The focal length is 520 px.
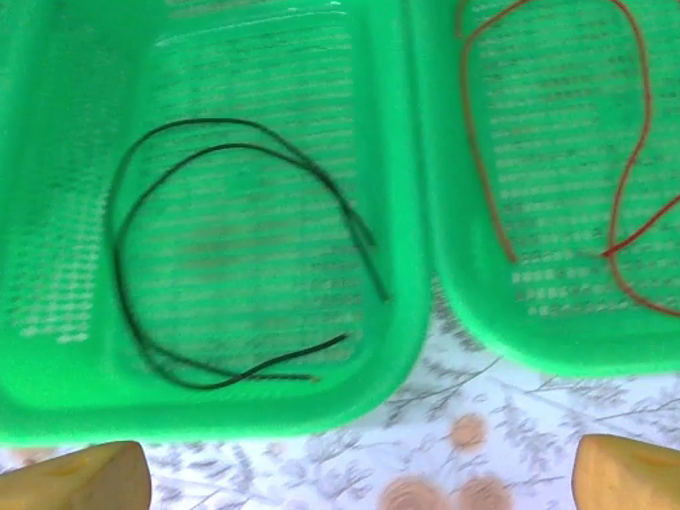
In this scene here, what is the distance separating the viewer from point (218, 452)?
1.065 ft

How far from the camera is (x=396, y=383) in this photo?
225 mm

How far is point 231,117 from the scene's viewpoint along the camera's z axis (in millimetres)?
412

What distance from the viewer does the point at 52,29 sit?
1.232ft

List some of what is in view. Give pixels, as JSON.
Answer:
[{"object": "red-brown cable", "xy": [652, 112]}, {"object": "black cable", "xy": [121, 267]}]

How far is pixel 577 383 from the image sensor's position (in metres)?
0.29

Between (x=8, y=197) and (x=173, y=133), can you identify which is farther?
(x=173, y=133)

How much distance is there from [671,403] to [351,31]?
343 millimetres

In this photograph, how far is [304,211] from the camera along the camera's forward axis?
369 millimetres

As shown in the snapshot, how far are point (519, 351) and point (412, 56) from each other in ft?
0.55

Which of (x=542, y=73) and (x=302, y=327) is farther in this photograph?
(x=542, y=73)

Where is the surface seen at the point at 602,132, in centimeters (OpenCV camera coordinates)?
(17.7, -8.3, 34.4)

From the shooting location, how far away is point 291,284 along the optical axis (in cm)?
35.1

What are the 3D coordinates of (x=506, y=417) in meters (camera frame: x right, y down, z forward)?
(0.097, 0.095, 0.297)

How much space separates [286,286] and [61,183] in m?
0.17

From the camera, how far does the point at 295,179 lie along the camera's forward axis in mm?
379

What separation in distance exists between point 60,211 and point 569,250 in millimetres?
336

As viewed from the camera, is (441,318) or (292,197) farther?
(292,197)
